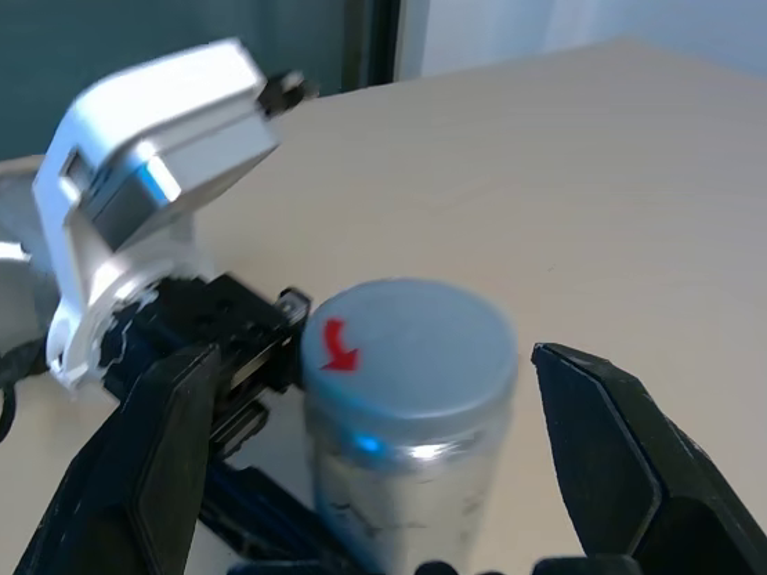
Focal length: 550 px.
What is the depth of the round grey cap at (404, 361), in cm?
12.4
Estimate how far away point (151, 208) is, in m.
0.135
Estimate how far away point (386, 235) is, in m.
0.487
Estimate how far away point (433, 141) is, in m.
0.643
